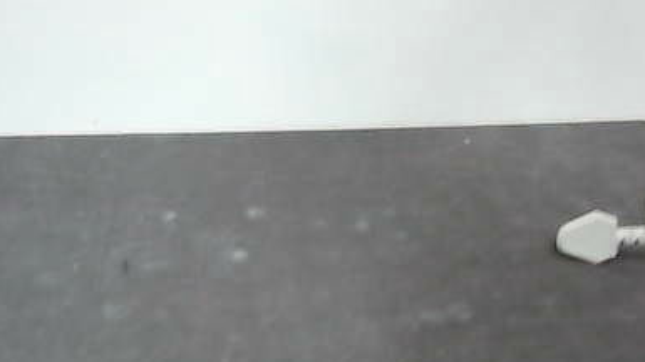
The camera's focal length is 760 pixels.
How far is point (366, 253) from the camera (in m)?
0.502
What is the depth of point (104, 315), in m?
0.432
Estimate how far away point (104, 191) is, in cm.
59.0
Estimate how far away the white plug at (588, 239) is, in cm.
48.1
